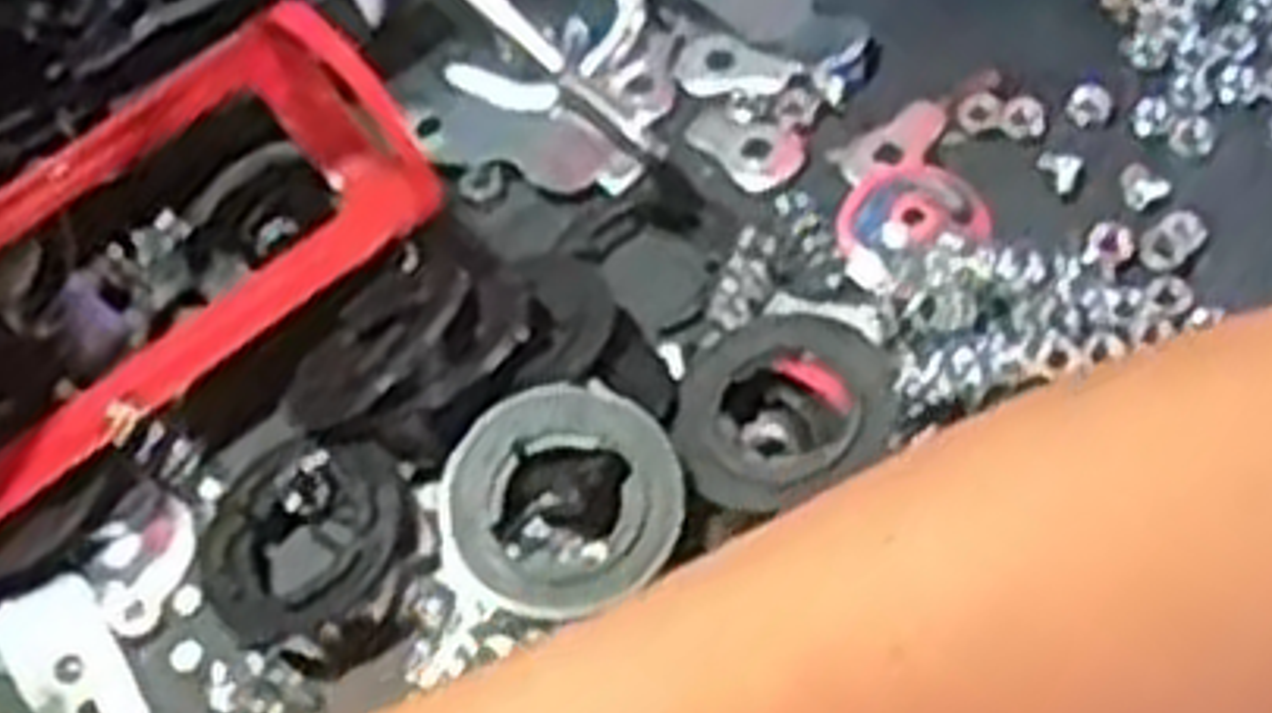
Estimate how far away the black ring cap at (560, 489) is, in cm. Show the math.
Endpoints: (433, 504), (689, 504)
True span: about 5.3 cm
Span in the image = 689 - 433 = 256 px
Focal length: about 2080 px
Depth = focal length * true span / span in the image = 2080 * 5.3 / 256 = 43.1 cm
